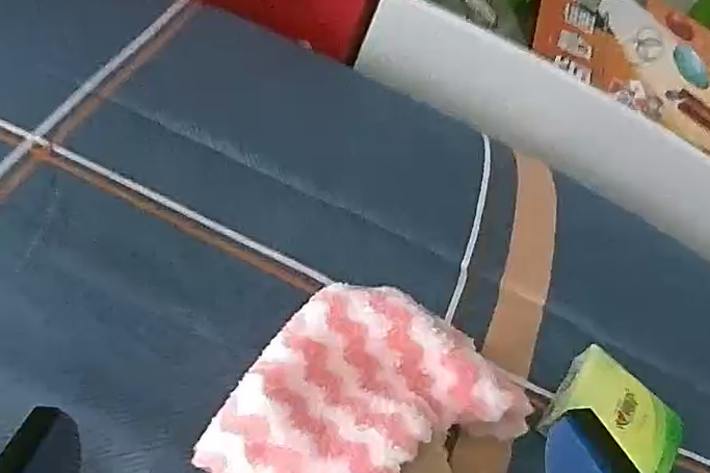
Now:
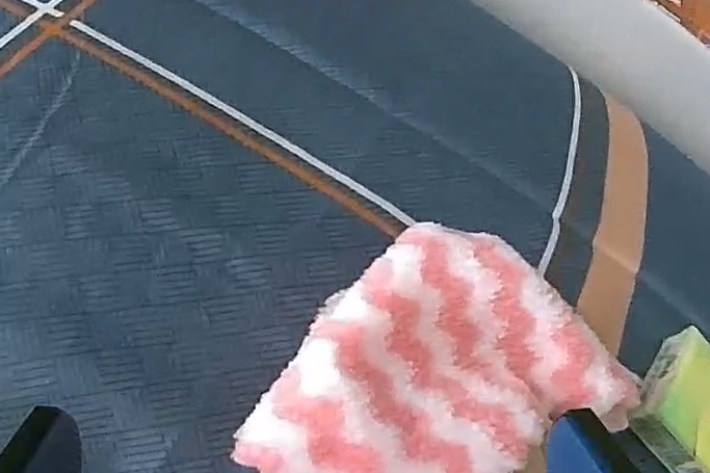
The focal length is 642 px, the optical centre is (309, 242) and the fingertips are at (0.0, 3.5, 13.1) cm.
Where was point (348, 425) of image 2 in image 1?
[273, 433]
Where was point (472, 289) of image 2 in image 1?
[368, 330]
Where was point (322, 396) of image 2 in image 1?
[253, 414]
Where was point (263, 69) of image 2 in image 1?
[212, 174]
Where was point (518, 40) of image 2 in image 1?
[436, 117]
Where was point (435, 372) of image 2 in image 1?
[343, 393]
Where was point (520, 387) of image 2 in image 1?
[416, 401]
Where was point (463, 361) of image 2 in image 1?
[368, 384]
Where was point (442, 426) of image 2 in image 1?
[346, 431]
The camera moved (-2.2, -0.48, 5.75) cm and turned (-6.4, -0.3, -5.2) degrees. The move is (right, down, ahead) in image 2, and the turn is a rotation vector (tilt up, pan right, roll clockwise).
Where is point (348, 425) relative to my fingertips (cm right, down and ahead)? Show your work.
Same point in image 1: (273, 433)
Lens distortion: small
Corrected for the turn = (273, 433) rotated by (6.4, 0.3, 5.2) degrees = (264, 353)
Disparity in x = 264 - 348 = -84 px
Pixels from centre = 264 - 309 = -45 px
Depth = (focal length * move right - pixels from centre * move ahead) / disparity = (642 * (-2.2) - (-45) * 5.75) / (-84) = (-1412.4 - (-258.75)) / (-84) = -1153.65 / (-84) = 13.7 cm
Right of the camera = (x - centre x) * depth / focal length = (348 - 309) * 13.7 / 642 = 0.8 cm
Down from the camera = (y - centre y) * depth / focal length = (425 - 242) * 13.7 / 642 = 3.9 cm
Offset = (right, down, depth) - fingertips = (0.8, 3.9, 13.7) - (0.0, 3.5, 13.1) = (0.8, 0.4, 0.6) cm
If I closed now, would that point be between the fingertips? yes
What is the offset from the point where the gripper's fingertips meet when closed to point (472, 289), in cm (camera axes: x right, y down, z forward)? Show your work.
Same point in image 1: (368, 330)
Lens distortion: small
Corrected for the turn = (368, 330) rotated by (6.4, 0.3, 5.2) degrees = (366, 263)
Disparity in x = 366 - 472 = -106 px
Pixels from centre = 366 - 309 = 57 px
Depth = (focal length * move right - pixels from centre * move ahead) / disparity = (642 * (-2.2) - 57 * 5.75) / (-106) = (-1412.4 - 327.75) / (-106) = -1740.15 / (-106) = 16.4 cm
Right of the camera = (x - centre x) * depth / focal length = (472 - 309) * 16.4 / 642 = 4.2 cm
Down from the camera = (y - centre y) * depth / focal length = (289 - 242) * 16.4 / 642 = 1.2 cm
Offset = (right, down, depth) - fingertips = (4.2, 1.2, 16.4) - (0.0, 3.5, 13.1) = (4.2, -2.3, 3.3) cm
If I closed now, would that point be between the fingertips? no
